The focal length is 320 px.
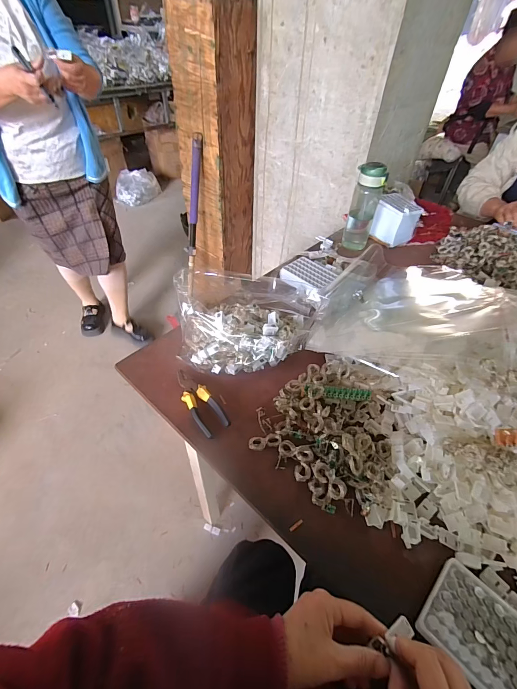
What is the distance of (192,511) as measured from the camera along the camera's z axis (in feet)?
3.639

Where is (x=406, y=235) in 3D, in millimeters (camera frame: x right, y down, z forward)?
(442, -328, 971)

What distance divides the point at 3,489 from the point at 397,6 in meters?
1.823

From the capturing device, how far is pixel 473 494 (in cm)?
44.0

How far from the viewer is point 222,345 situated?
591 mm

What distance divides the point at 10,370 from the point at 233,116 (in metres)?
1.470

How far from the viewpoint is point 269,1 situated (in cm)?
91.6

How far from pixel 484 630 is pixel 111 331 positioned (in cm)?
169.1

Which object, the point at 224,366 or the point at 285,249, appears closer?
the point at 224,366

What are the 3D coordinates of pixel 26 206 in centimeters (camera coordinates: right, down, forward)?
(-83.1, -49.7, 116.5)

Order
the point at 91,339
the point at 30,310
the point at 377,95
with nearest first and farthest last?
the point at 377,95
the point at 91,339
the point at 30,310

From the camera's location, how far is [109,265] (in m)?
1.325

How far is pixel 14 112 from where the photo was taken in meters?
0.974

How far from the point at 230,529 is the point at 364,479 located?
0.769 m

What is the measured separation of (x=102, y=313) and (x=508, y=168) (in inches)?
73.70

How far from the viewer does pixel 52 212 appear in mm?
1211

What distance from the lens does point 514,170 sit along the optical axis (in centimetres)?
111.2

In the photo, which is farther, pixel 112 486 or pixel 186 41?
pixel 112 486

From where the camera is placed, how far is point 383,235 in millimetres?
983

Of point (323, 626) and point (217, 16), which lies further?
point (217, 16)

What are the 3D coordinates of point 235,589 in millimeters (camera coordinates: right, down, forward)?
(-46, 501, 665)

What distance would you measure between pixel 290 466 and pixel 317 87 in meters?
1.055

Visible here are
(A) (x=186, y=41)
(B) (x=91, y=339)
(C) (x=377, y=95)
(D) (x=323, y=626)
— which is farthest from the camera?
(B) (x=91, y=339)
